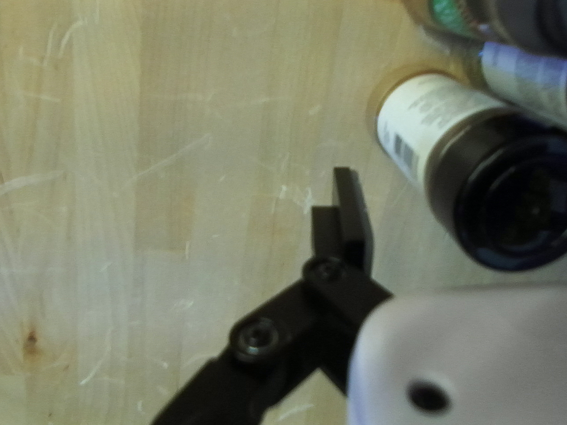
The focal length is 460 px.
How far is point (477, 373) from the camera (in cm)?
6.6
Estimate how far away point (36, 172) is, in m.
0.22
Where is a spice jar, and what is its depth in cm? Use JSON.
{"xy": [534, 191], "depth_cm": 12.9}
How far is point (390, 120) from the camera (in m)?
0.19
